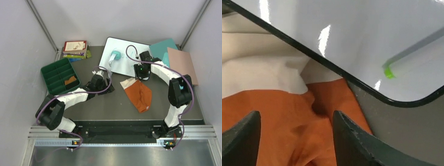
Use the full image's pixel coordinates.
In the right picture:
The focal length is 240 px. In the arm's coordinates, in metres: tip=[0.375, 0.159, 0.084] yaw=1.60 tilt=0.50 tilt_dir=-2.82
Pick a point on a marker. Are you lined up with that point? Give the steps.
Marker: pixel (441, 40)
Spot straight below the gripper: (309, 76)
Offset right in the image ~ 0.076 m
Offset up in the image ~ 0.051 m
Image right, in the arm's axes = (cos(yaw), sin(yaw)) = (cos(1.60), sin(1.60)) = (-0.029, 1.000)
Image up, in the arm's axes = (-sin(yaw), cos(yaw)) = (-1.000, -0.029)
Move = offset right * image right + offset up * image up = 0.076 * (-0.029, 1.000) + 0.051 * (-1.000, -0.029) = (-0.053, 0.075) m
Goal = tip + move = (0.375, 0.159) + (-0.053, 0.075) = (0.322, 0.234) m
Distance to move = sqrt((-0.053)**2 + 0.075**2) = 0.092 m
Lined up (within 0.02 m)? 0.092 >= 0.02, so no
